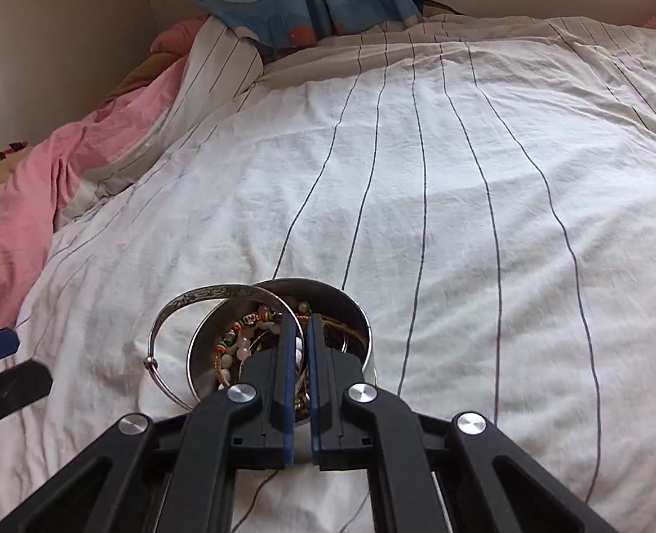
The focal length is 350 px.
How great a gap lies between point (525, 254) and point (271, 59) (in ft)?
2.461

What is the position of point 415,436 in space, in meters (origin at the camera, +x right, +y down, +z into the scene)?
(0.020, 0.037, 0.068)

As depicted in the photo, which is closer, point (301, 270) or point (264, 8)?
point (301, 270)

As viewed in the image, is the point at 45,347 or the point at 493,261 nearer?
the point at 493,261

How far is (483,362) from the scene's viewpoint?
0.546ft

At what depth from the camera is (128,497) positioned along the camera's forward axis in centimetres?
4.7

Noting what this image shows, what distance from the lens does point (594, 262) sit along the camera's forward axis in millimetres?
177

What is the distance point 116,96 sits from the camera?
631 millimetres

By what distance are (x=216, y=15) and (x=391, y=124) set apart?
1.860ft

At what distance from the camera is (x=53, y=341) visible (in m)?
0.243

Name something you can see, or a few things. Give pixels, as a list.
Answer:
- silver bangle [209,301]

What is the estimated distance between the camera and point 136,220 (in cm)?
38.3

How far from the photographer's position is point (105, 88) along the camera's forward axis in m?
0.763

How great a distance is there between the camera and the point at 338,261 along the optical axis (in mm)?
261

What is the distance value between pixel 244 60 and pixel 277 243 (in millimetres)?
585

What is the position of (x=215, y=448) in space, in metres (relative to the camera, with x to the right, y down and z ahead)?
(-0.022, 0.038, 0.062)

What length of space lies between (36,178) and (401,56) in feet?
2.142
